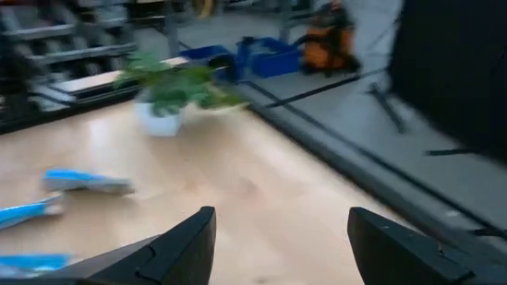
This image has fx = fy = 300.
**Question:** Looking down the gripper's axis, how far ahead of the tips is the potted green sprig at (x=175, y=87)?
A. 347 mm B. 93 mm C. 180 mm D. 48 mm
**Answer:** A

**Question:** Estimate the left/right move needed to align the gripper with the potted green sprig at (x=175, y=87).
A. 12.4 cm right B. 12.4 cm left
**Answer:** B

